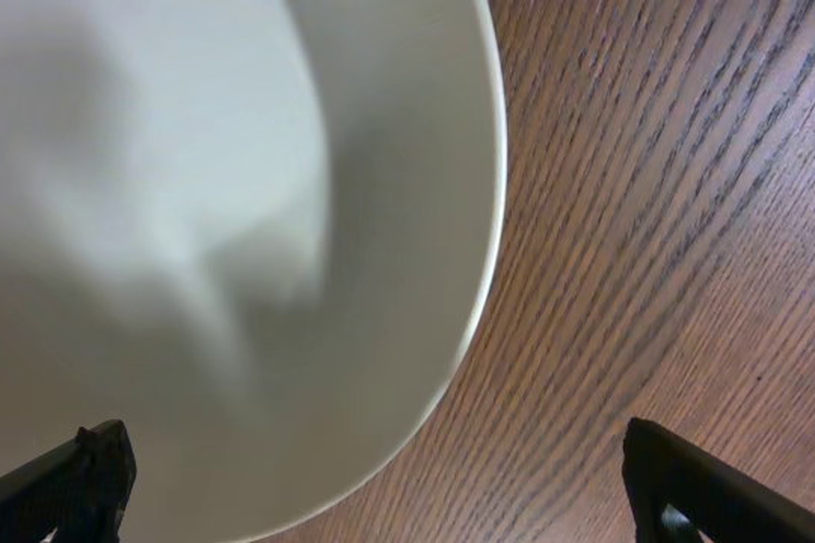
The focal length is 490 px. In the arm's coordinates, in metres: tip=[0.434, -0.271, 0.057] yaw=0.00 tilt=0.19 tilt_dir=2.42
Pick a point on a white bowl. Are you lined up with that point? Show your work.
White bowl: pixel (198, 183)
Going straight down, the gripper lands at: (382, 379)
Gap right in the image ≈ -0.060 m
Gap up in the image ≈ 0.042 m
Image right, in the arm's axes = (cos(yaw), sin(yaw)) = (cos(0.00), sin(0.00)) = (1.000, 0.000)
Image up, in the arm's axes = (-sin(yaw), cos(yaw)) = (0.000, 1.000)
Move = gap right × image right + gap up × image up = -0.060 × (1.000, 0.000) + 0.042 × (0.000, 1.000) = (-0.060, 0.042) m
New position = tip + move = (0.434, -0.271) + (-0.060, 0.042) = (0.374, -0.229) m
Distance to move = √((-0.060)² + 0.042²) = 0.073 m
Lined up (within 0.02 m)? 0.073 ≥ 0.02, so no
